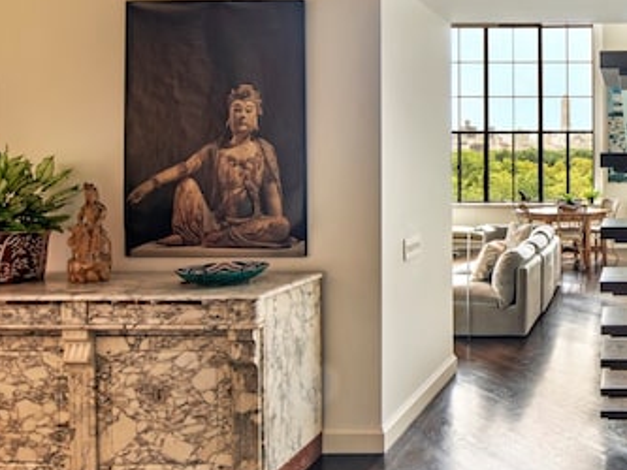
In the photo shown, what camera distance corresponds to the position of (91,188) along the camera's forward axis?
3.70m

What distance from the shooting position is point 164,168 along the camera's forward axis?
3850 mm

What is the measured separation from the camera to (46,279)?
12.5 ft

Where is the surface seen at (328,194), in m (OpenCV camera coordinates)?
(0.08, -0.21, 3.74)

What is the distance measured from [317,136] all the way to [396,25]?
77 cm

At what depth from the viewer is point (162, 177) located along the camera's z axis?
3.85m

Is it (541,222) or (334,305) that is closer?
(334,305)

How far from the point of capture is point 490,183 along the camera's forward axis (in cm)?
1238

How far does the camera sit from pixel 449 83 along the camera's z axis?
489 centimetres

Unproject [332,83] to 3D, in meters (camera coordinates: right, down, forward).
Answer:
(0.10, -0.77, 3.72)

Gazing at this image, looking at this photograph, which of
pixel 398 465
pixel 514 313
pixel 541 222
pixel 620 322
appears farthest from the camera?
pixel 541 222

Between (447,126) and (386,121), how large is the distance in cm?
130

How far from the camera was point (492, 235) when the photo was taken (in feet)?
32.8

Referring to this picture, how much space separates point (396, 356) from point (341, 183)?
100 centimetres

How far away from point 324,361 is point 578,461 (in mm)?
1348

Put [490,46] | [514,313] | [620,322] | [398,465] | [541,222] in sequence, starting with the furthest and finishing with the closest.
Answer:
[490,46] → [541,222] → [514,313] → [398,465] → [620,322]

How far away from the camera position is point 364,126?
146 inches

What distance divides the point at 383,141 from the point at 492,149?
919cm

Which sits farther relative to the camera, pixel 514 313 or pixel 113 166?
pixel 514 313

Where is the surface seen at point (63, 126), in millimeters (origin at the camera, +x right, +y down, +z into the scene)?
(-1270, -563, 3955)

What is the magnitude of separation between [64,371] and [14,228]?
76 centimetres

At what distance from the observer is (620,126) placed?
11602 millimetres
